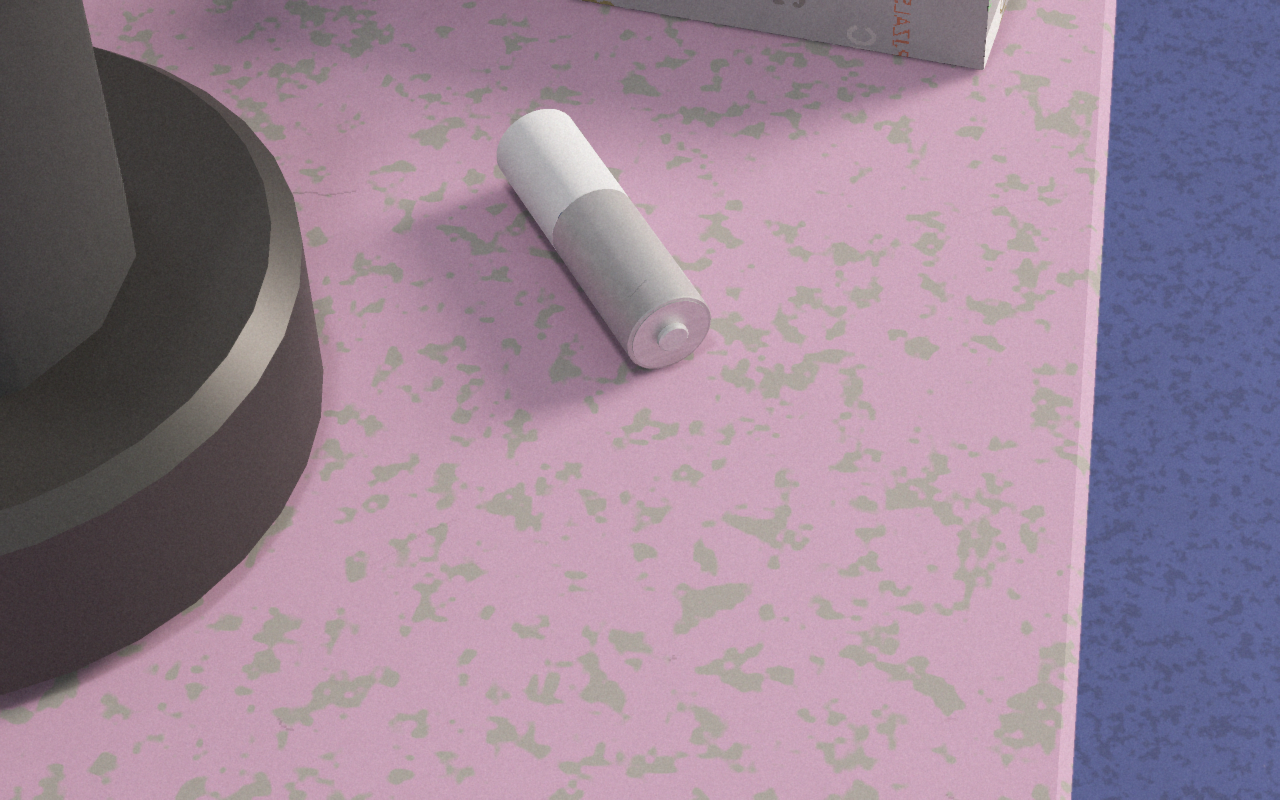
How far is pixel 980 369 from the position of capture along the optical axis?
1.363 ft

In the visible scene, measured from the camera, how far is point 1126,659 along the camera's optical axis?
4.771ft

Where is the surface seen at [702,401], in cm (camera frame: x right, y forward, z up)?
(1.0, 41.3, 0.0)

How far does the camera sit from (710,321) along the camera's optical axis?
415 millimetres

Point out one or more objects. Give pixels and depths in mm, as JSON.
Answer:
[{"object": "battery", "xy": [603, 239], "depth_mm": 418}]

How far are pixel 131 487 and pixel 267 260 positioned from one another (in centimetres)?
4.3

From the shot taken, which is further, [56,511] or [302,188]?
[302,188]

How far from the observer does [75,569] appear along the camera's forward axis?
0.362m

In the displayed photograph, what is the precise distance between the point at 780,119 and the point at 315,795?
15.3 cm

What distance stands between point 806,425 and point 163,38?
14.6cm

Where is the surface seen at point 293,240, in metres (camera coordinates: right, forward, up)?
(-0.050, 0.393, 0.023)

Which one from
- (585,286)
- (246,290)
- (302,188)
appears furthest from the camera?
(302,188)

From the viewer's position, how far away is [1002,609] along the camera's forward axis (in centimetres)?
38.3

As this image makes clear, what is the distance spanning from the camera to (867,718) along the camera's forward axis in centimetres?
37.0

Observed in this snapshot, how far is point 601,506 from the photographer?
39.8cm

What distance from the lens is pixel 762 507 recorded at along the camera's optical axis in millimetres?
397

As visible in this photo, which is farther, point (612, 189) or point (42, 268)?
point (612, 189)
